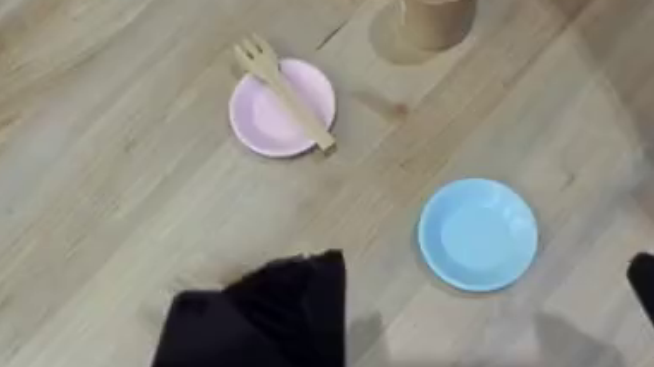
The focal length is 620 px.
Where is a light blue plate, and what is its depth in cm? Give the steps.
Pixel: (476, 228)
Edge pixels: (436, 193), (518, 275)
Span in the image = sqrt((518 - 436)**2 + (275 - 193)**2) = 116 px
Real span ~ 7.8 cm
Distance from the camera = focal length * real span / span in the image = 620 * 7.8 / 116 = 41.7 cm
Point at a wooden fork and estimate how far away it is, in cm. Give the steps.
Pixel: (258, 59)
Edge pixels: (242, 41), (332, 136)
Span in the image = sqrt((332 - 242)**2 + (136 - 41)**2) = 131 px
Real span ~ 10.0 cm
Distance from the camera = focal length * real span / span in the image = 620 * 10.0 / 131 = 47.3 cm
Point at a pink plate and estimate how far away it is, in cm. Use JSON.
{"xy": [266, 129], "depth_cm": 46.6}
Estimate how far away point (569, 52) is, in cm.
46.7
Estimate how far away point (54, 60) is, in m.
0.504
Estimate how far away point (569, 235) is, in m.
0.426
